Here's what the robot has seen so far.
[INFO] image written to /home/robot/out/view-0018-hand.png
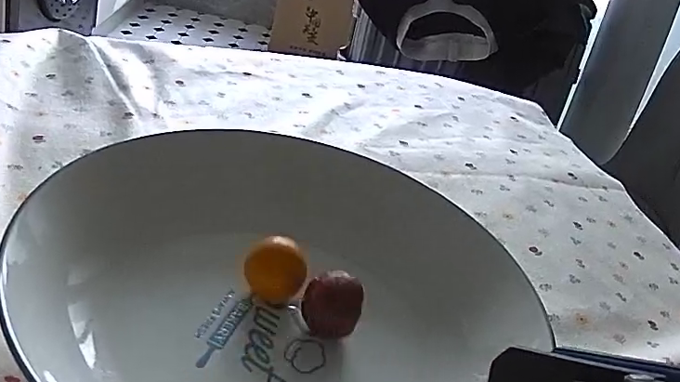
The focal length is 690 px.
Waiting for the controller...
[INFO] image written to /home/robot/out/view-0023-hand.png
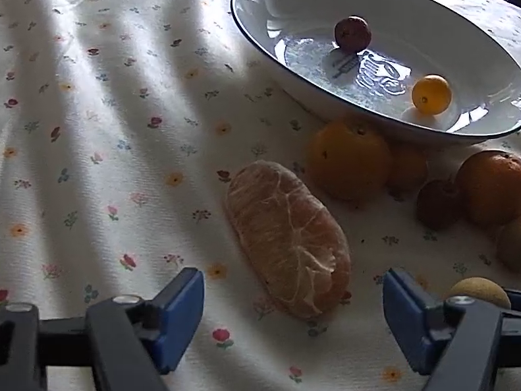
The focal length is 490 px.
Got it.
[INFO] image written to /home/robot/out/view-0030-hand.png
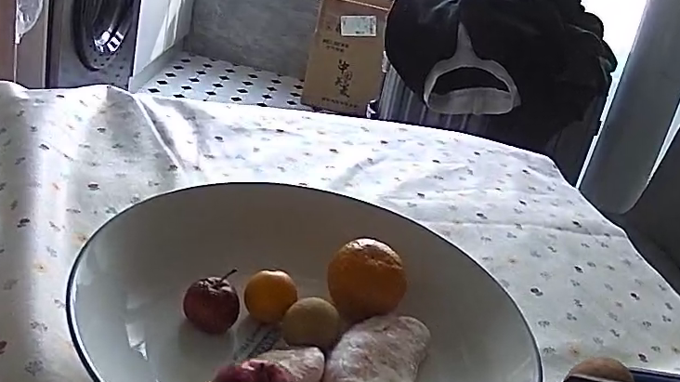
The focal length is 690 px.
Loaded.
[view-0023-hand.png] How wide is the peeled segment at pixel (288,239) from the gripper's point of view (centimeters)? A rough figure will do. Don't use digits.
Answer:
Four centimetres.
